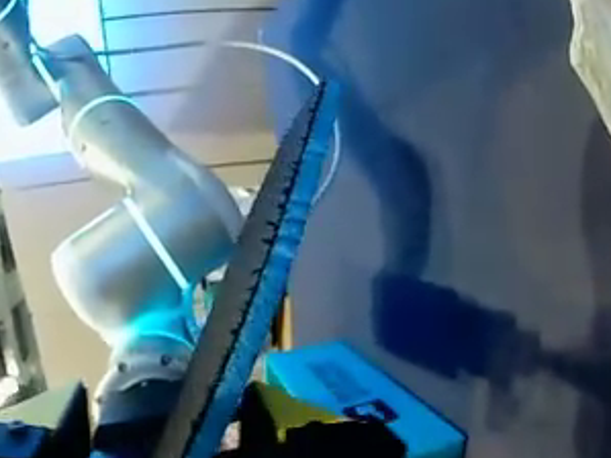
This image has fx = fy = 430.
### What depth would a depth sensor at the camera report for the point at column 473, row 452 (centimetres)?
~39.6 centimeters.

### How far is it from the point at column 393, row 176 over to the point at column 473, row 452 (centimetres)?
~33.6 centimeters.

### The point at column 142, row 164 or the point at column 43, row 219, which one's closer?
The point at column 142, row 164.

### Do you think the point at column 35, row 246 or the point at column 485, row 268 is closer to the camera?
The point at column 485, row 268.

